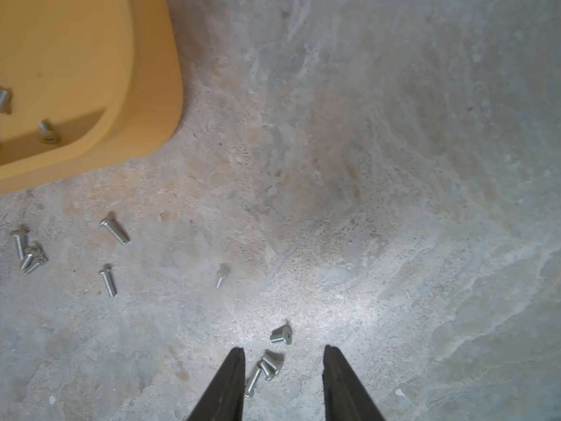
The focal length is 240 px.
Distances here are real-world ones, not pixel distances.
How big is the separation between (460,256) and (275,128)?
0.489 feet

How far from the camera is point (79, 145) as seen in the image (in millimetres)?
114

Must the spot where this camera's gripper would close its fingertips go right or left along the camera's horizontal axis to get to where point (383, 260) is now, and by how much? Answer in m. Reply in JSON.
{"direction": "right", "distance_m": 0.070}

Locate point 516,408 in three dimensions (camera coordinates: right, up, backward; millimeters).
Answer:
(165, -129, -156)

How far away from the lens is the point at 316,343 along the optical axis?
0.174 meters

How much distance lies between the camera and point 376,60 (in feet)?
0.506

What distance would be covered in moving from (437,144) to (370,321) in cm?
12.1

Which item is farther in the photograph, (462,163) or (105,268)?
(105,268)

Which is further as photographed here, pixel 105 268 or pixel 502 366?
pixel 105 268

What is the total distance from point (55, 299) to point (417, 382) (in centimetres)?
30.5

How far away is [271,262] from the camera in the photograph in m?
0.175

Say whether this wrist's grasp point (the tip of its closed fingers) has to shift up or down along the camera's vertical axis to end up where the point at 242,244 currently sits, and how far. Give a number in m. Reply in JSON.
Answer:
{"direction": "up", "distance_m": 0.031}

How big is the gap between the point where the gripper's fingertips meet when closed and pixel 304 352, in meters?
0.097

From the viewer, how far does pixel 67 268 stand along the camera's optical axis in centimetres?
20.4

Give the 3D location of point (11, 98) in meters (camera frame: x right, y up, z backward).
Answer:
(-0.212, 0.083, -0.194)

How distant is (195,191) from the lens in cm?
18.0

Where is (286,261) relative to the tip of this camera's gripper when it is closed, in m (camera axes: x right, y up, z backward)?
(0.003, 0.020, -0.081)

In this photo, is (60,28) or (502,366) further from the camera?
(60,28)

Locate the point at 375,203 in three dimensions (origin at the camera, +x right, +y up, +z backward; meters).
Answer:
(0.065, 0.004, -0.161)

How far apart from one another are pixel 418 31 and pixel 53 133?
0.266 meters

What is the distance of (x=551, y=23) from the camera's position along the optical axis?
0.457ft

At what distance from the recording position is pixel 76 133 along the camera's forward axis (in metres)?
0.188

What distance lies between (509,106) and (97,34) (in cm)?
28.0

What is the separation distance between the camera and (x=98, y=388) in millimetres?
209

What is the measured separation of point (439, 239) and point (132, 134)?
0.645 feet
